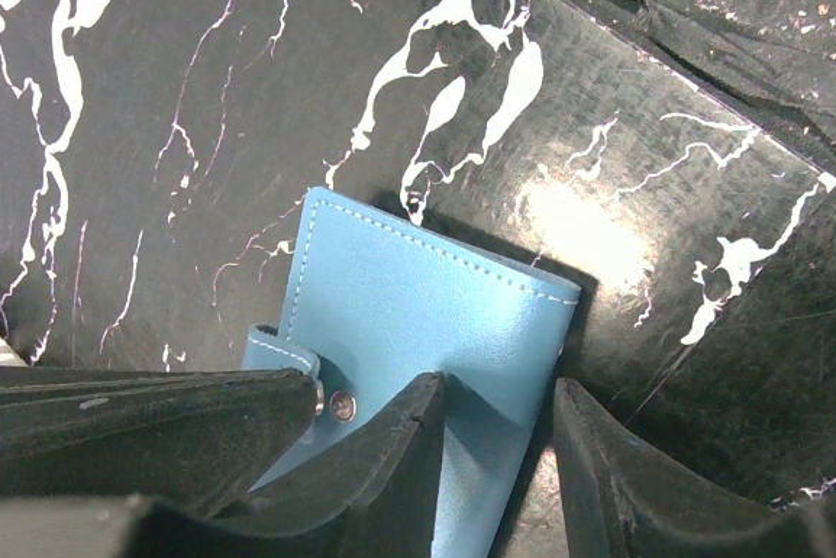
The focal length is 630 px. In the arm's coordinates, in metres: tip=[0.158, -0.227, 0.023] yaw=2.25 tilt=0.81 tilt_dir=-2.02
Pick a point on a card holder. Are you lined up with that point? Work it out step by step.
Card holder: pixel (409, 305)
Spot straight below the gripper: (497, 389)
Gap right in the picture ~ -0.021 m
Gap up in the picture ~ 0.019 m
Picture right, in the arm's axes = (cos(yaw), sin(yaw)) = (cos(2.25), sin(2.25)) = (-0.628, 0.778)
Picture up, in the arm's axes = (-sin(yaw), cos(yaw)) = (-0.778, -0.628)
Move = gap right * picture right + gap up * picture up = -0.021 * (-0.628, 0.778) + 0.019 * (-0.778, -0.628) = (-0.002, -0.028) m
New position = tip + move = (0.158, -0.227) + (-0.002, -0.028) = (0.156, -0.255) m
Length of the move = sqrt((-0.002)**2 + (-0.028)**2) = 0.028 m
Lined up (within 0.02 m)? 0.028 >= 0.02, so no
